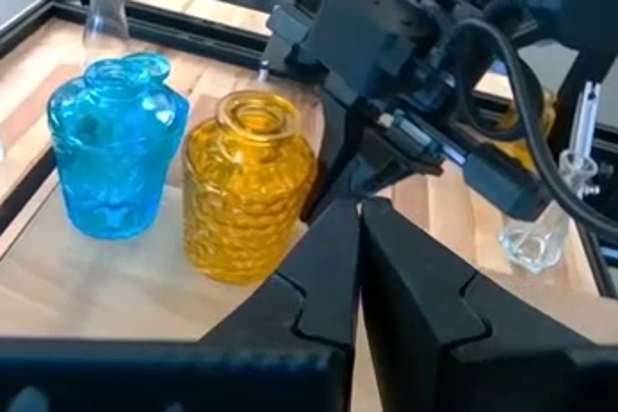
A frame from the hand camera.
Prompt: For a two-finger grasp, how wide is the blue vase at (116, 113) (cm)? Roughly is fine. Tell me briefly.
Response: Probably around 7 cm.

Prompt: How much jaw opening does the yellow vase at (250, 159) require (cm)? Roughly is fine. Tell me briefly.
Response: roughly 7 cm

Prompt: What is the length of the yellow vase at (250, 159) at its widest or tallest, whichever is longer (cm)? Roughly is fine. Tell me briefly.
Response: 11 cm.

